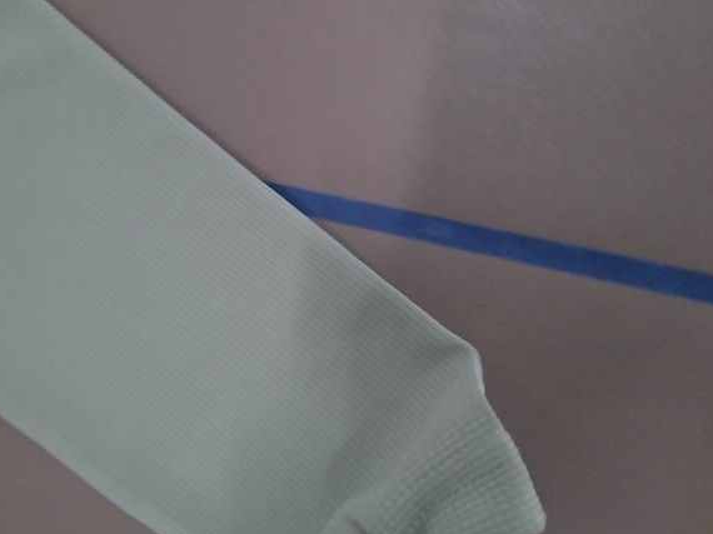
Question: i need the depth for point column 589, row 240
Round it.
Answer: It's roughly 20cm from the lens.

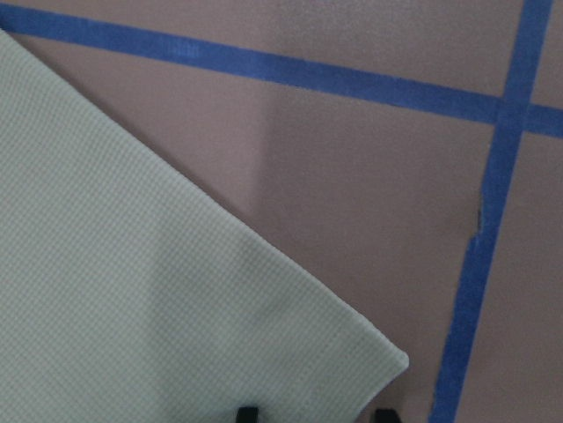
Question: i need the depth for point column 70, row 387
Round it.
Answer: It's roughly 15cm from the lens.

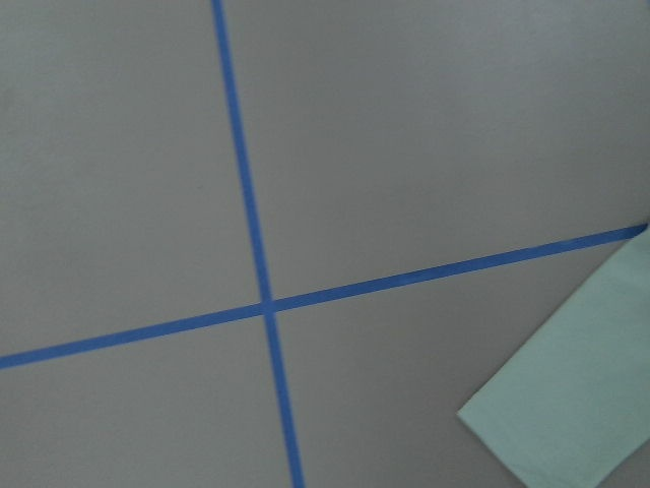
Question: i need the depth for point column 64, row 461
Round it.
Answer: It's roughly 38cm from the lens.

